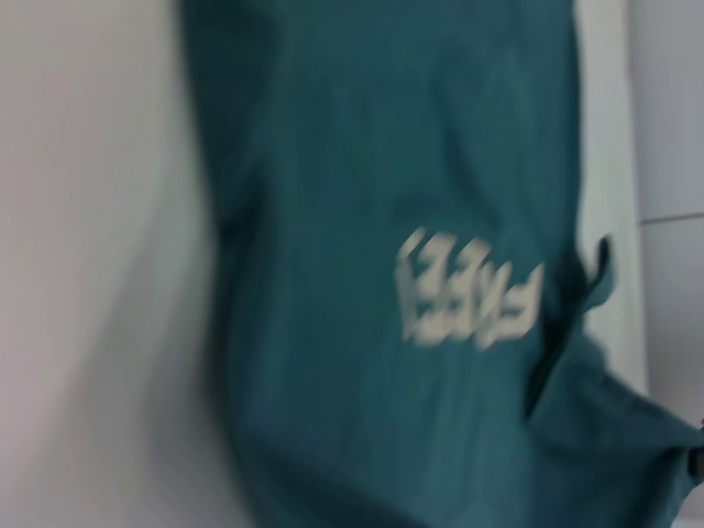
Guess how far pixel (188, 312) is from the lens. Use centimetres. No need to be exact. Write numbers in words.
Twenty centimetres
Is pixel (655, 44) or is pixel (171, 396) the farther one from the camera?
Pixel (655, 44)
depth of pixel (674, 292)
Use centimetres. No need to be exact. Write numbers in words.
Ninety-one centimetres
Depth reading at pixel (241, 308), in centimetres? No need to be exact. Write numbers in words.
Twenty-one centimetres
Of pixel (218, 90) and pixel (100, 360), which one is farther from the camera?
Pixel (218, 90)
